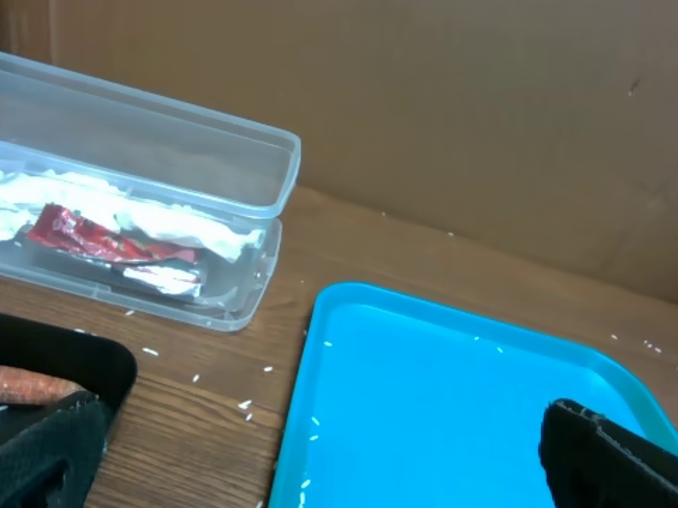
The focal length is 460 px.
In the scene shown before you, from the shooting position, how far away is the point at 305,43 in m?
0.529

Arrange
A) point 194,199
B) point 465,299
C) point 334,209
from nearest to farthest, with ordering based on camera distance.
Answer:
point 194,199, point 465,299, point 334,209

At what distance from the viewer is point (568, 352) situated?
433mm

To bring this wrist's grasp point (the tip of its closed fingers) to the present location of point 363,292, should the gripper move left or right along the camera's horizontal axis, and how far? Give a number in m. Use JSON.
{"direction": "right", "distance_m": 0.026}

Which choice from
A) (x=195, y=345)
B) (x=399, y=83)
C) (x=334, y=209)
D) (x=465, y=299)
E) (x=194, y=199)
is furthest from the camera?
(x=334, y=209)

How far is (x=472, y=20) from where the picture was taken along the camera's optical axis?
0.500m

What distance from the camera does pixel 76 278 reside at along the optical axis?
0.331 meters

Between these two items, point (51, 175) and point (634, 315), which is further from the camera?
point (634, 315)

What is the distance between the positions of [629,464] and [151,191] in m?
0.291

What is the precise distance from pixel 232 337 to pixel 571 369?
1.013 feet

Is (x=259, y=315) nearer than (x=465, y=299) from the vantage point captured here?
Yes

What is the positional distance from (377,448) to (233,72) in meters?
0.460

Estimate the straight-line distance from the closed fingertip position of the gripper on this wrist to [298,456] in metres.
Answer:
0.194

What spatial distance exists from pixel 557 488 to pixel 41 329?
0.255m

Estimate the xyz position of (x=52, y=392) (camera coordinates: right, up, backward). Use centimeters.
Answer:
(-15.5, -7.5, -24.1)

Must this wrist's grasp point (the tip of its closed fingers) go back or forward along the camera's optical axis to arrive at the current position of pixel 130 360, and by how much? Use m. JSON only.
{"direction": "forward", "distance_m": 0.147}

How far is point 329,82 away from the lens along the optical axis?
549 mm

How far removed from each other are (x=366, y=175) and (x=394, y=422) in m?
0.361

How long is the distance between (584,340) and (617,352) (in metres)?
0.037

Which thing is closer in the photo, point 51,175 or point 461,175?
point 51,175

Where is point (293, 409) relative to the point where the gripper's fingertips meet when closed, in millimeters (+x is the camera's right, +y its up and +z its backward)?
(-25, -63, -189)

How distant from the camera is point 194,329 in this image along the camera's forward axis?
33.7cm

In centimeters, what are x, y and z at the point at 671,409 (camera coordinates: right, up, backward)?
(30.5, -14.3, -42.6)

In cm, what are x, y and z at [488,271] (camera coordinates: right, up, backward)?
(17.8, -2.1, -55.6)

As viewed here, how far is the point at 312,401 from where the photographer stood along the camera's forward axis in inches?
12.10

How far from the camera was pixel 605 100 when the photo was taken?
526 mm

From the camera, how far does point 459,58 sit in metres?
0.521
